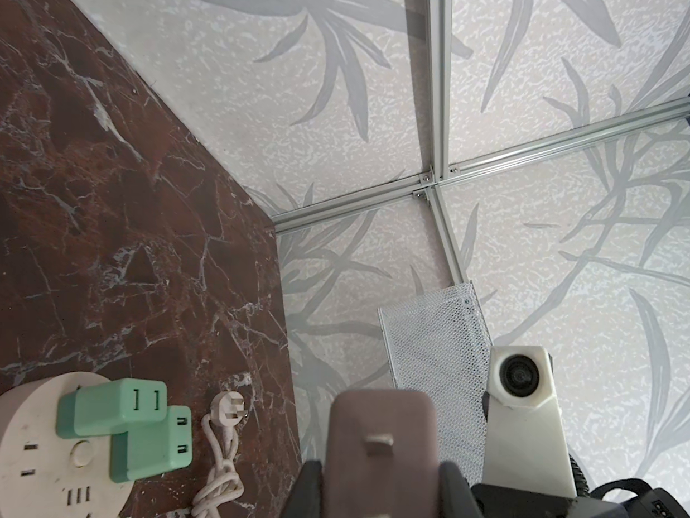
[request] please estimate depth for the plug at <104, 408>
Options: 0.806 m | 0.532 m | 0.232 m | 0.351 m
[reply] 0.232 m
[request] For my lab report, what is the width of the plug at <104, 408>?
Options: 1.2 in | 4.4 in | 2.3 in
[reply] 1.2 in
